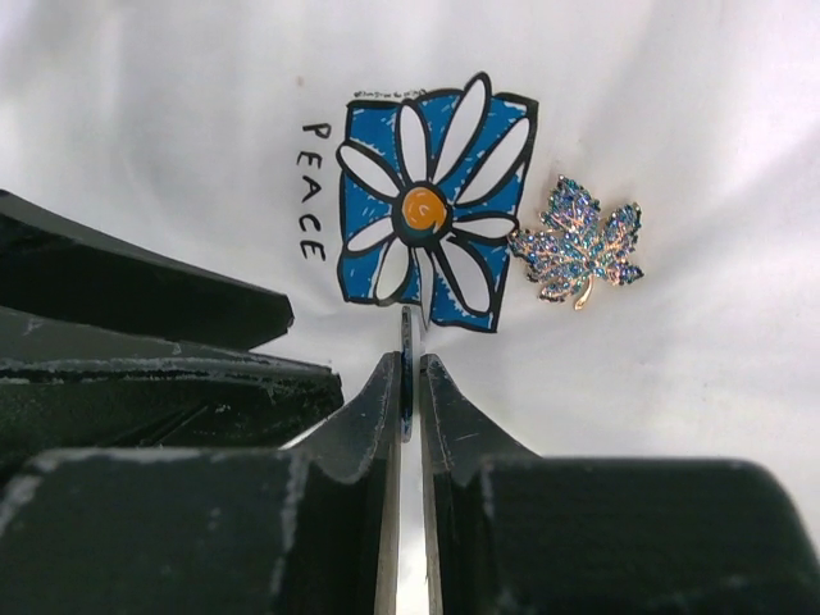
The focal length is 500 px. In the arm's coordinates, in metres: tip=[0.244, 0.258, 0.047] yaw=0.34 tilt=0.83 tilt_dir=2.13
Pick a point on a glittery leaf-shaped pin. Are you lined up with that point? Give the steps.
Glittery leaf-shaped pin: at (573, 253)
Spot straight below the gripper: (429, 354)
Offset right in the picture ≈ 0.047 m
Offset up in the picture ≈ 0.034 m
Picture right, in the arm's axes = (cos(yaw), sin(yaw)) = (cos(0.34), sin(0.34)) = (0.943, 0.333)
Picture up, in the arm's axes = (-sin(yaw), cos(yaw)) = (-0.333, 0.943)
Move = offset right * picture right + offset up * picture up = 0.047 * (0.943, 0.333) + 0.034 * (-0.333, 0.943) = (0.033, 0.048) m
New position = tip + move = (0.244, 0.258) + (0.033, 0.048) = (0.277, 0.306) m
Length of the move = sqrt(0.033^2 + 0.048^2) = 0.058 m
Lined up (within 0.02 m)? 0.058 >= 0.02, so no
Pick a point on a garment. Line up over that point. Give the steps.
Garment: at (155, 118)
Spot straight below the gripper: (429, 354)
Offset right in the picture ≈ -0.104 m
Offset up in the picture ≈ 0.087 m
Picture right, in the arm's axes = (cos(yaw), sin(yaw)) = (cos(0.34), sin(0.34)) = (0.943, 0.333)
Picture up, in the arm's axes = (-sin(yaw), cos(yaw)) = (-0.333, 0.943)
Move = offset right * picture right + offset up * picture up = -0.104 * (0.943, 0.333) + 0.087 * (-0.333, 0.943) = (-0.127, 0.047) m
New position = tip + move = (0.244, 0.258) + (-0.127, 0.047) = (0.117, 0.305) m
Length of the move = sqrt((-0.127)^2 + 0.047^2) = 0.135 m
Already lined up (within 0.02 m)? 0.135 >= 0.02, so no
